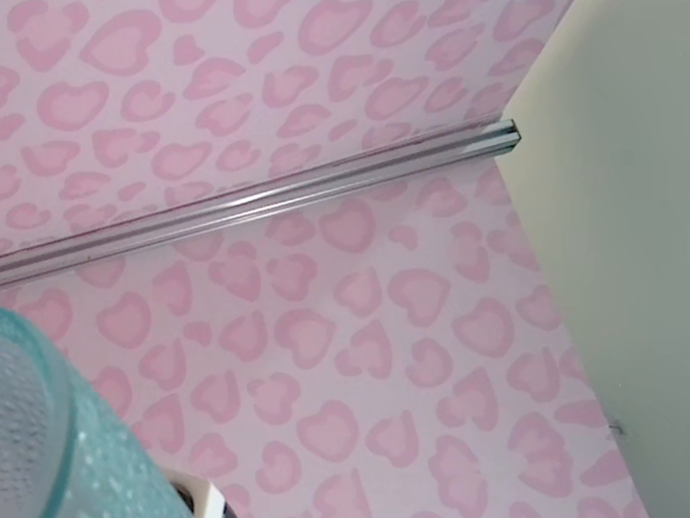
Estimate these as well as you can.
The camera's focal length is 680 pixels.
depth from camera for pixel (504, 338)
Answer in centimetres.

The picture puts pixel (504, 338) at a depth of 96.1 centimetres.

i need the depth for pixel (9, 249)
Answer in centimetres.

The estimated depth of pixel (9, 249) from the camera is 79.2 centimetres.

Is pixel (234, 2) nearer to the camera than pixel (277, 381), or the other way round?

Between pixel (277, 381) and pixel (234, 2), the one that comes first in depth is pixel (234, 2).

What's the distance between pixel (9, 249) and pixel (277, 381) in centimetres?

A string stretched from pixel (9, 249) to pixel (277, 381) would measure 37.7 centimetres.

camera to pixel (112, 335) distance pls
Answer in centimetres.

The distance from the camera to pixel (112, 335) is 83.4 centimetres.

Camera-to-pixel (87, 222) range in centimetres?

The picture puts pixel (87, 222) at a depth of 82.6 centimetres.

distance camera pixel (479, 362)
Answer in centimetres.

The distance from the camera to pixel (479, 362) is 94.1 centimetres.

